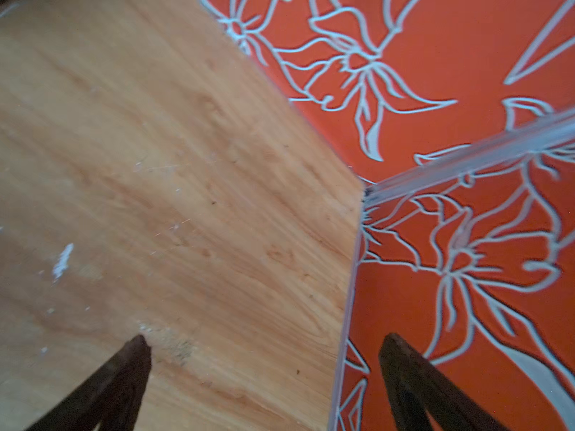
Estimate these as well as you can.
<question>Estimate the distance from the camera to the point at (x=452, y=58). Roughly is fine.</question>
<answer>About 39 centimetres.</answer>
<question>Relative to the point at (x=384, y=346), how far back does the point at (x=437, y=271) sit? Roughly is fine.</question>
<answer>About 34 centimetres.</answer>
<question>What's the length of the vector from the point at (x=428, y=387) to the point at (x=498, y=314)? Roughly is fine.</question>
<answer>About 37 centimetres.</answer>
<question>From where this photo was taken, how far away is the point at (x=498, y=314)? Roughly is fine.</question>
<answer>About 35 centimetres.</answer>
